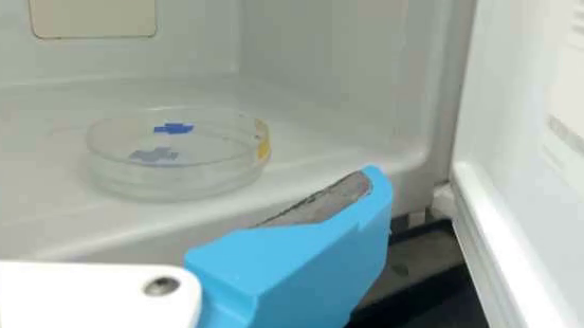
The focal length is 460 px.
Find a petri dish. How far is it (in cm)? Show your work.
Location: (169, 155)
Endpoints: (90, 154), (270, 154)
Apparent span = 270 - 90 = 180 px
Physical span ≈ 8.8 cm
Distance = focal length · physical span / apparent span = 460 · 8.8 / 180 = 22.5 cm
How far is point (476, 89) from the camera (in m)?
0.236
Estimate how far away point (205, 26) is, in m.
0.477
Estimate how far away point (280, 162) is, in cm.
27.2
